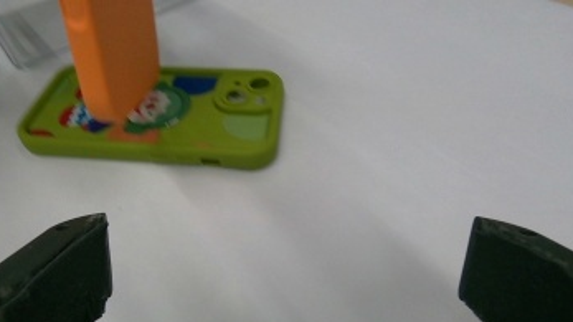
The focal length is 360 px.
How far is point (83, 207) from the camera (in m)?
0.189
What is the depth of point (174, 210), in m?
0.185
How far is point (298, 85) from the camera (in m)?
0.243
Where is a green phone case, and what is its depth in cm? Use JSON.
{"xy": [203, 121], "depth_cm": 20.7}
